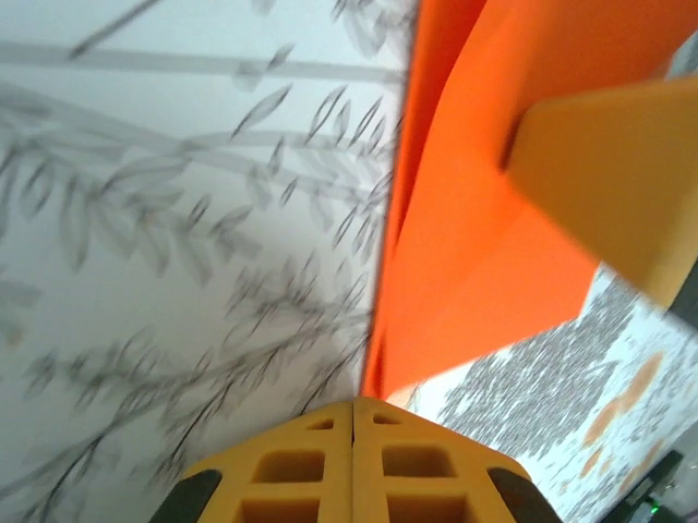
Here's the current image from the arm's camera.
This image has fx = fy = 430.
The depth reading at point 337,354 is 8.5 cm.
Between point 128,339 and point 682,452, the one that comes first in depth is point 128,339.
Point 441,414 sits 12.0 cm from the camera.
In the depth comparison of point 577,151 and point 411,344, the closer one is point 577,151.
